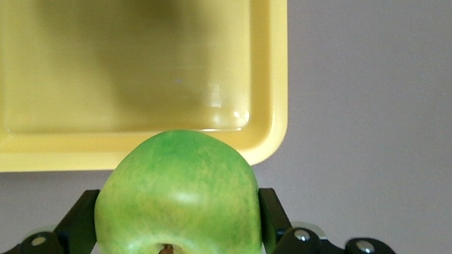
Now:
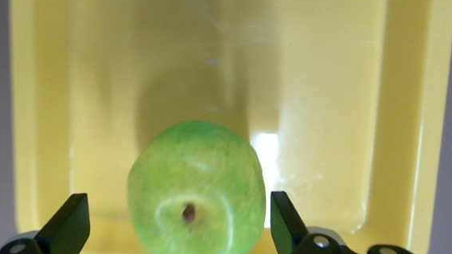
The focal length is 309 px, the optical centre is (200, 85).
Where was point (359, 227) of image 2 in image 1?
[245, 123]
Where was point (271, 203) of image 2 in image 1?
on the gripper
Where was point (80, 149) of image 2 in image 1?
[11, 85]
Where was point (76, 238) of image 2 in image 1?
on the gripper
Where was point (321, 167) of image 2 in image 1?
[211, 80]
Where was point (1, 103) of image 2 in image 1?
out of view
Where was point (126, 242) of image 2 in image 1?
[53, 154]
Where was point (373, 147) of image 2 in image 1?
[248, 60]
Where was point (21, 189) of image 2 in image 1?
out of view
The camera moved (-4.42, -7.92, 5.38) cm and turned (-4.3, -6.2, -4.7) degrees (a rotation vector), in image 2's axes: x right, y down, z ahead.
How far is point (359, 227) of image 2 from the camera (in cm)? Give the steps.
Same point in image 1: (245, 123)
Lens distortion: small
Corrected for the turn = (245, 123) rotated by (4.3, 6.2, 4.7) degrees = (277, 105)
Disparity in y = 105 - 227 = -122 px
Pixels from centre = 105 - 85 = 20 px
Depth = (focal length * move down - pixels from centre * move ahead) / disparity = (309 * (-7.92) - 20 * 5.38) / (-122) = (-2447.28 - 107.6) / (-122) = -2554.88 / (-122) = 20.9 cm
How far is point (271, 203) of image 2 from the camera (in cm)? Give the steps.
Same point in image 1: it moves with the camera, so can't triangulate
Estimated depth: about 14.2 cm
